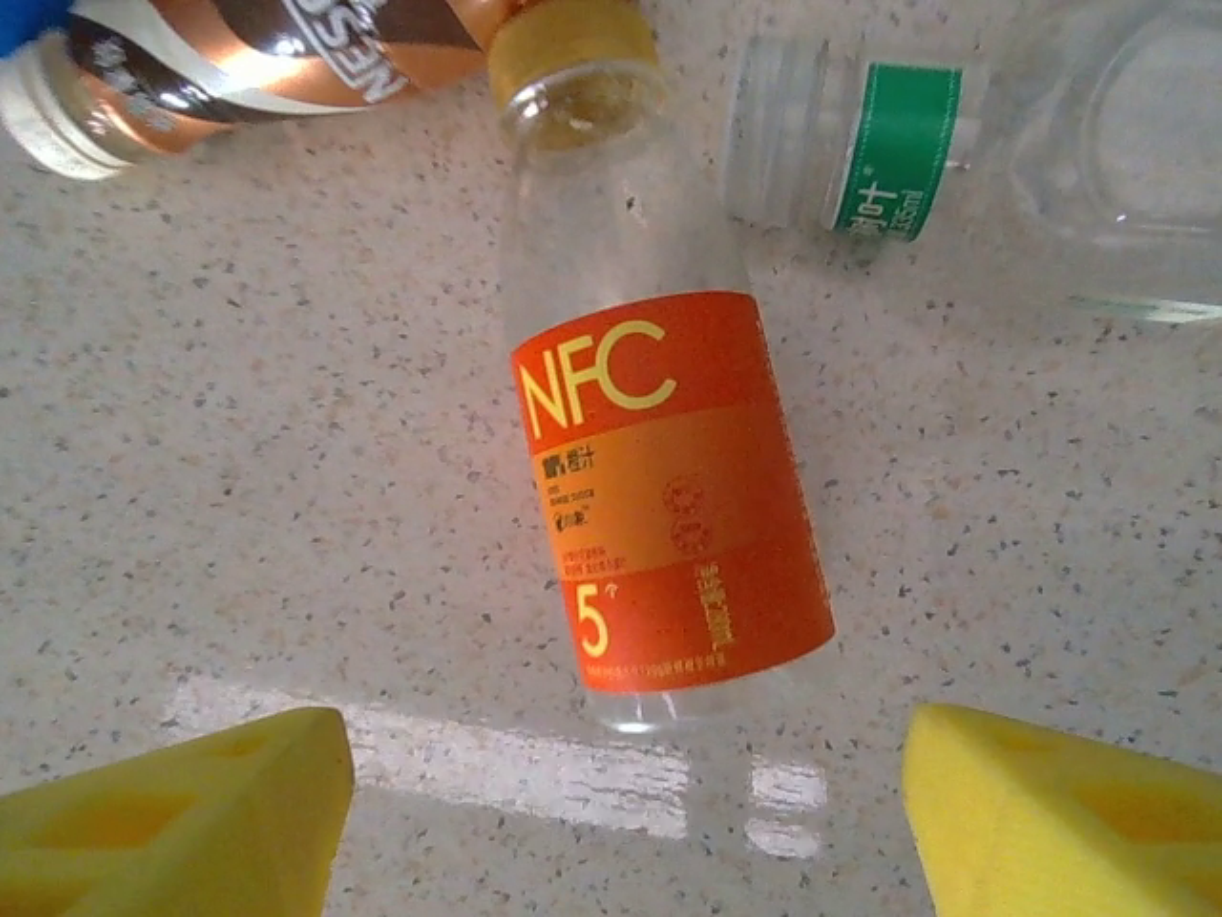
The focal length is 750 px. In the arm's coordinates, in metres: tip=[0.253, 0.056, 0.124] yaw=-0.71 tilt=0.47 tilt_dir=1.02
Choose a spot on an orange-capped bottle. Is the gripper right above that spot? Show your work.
Orange-capped bottle: pixel (694, 591)
Going straight down, the gripper lands at: (644, 647)
Gap right in the image ≈ 0.009 m
Gap up in the image ≈ 0.011 m
Image right, in the arm's axes = (cos(yaw), sin(yaw)) = (cos(-0.71), sin(-0.71)) = (0.758, -0.652)
Image up, in the arm's axes = (-sin(yaw), cos(yaw)) = (0.652, 0.758)
Move = gap right × image right + gap up × image up = 0.009 × (0.758, -0.652) + 0.011 × (0.652, 0.758) = (0.014, 0.002) m
Goal = tip + move = (0.253, 0.056) + (0.014, 0.002) = (0.267, 0.058) m
Length of the move = √(0.014² + 0.002²) = 0.014 m
Lined up (within 0.02 m)? 0.014 < 0.02, so yes
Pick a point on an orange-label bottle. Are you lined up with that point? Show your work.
Orange-label bottle: pixel (673, 501)
Going straight down, the gripper lands at: (644, 647)
Gap right in the image ≈ 0.006 m
Gap up in the image ≈ 0.027 m
Image right, in the arm's axes = (cos(yaw), sin(yaw)) = (cos(-0.71), sin(-0.71)) = (0.758, -0.652)
Image up, in the arm's axes = (-sin(yaw), cos(yaw)) = (0.652, 0.758)
Move = gap right × image right + gap up × image up = 0.006 × (0.758, -0.652) + 0.027 × (0.652, 0.758) = (0.022, 0.017) m
Goal = tip + move = (0.253, 0.056) + (0.022, 0.017) = (0.275, 0.073) m
Length of the move = √(0.022² + 0.017²) = 0.028 m
Lined up (within 0.02 m)? 0.028 ≥ 0.02, so no
